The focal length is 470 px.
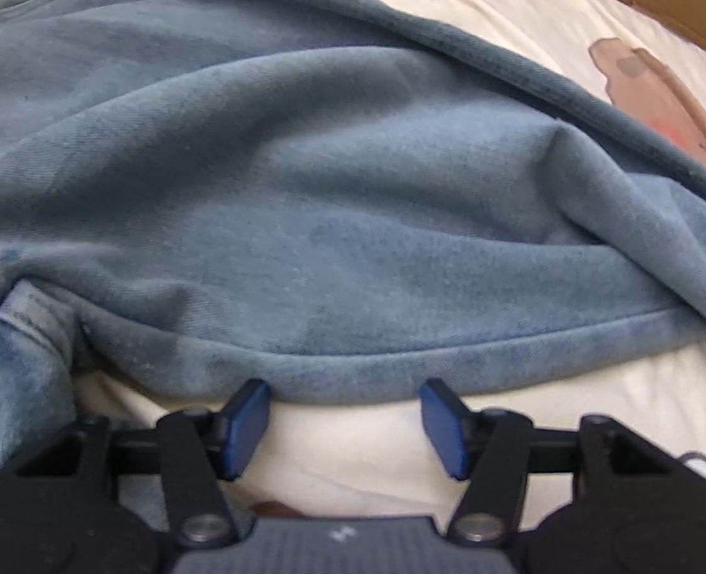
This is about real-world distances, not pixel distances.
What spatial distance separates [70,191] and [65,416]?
3.04 inches

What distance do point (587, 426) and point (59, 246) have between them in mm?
158

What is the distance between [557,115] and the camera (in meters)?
0.213

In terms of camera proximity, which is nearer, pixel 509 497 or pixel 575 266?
pixel 509 497

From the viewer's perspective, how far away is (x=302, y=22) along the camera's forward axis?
22.8 centimetres

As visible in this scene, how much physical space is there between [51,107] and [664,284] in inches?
11.79

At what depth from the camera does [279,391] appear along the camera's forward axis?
16.2 cm

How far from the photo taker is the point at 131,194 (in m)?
0.157

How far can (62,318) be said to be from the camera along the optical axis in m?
0.115

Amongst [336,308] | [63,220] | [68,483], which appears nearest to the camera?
[68,483]

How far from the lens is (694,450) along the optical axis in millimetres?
171

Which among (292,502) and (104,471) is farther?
(292,502)

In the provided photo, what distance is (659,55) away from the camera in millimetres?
321

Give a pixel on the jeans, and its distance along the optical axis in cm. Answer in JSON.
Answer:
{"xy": [285, 189], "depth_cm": 19.0}

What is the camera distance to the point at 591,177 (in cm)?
16.7

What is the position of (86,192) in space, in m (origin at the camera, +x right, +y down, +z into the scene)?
(-0.091, -0.033, 0.142)

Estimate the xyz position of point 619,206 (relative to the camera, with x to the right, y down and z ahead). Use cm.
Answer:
(10.5, -3.1, 16.3)

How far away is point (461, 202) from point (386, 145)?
0.126ft
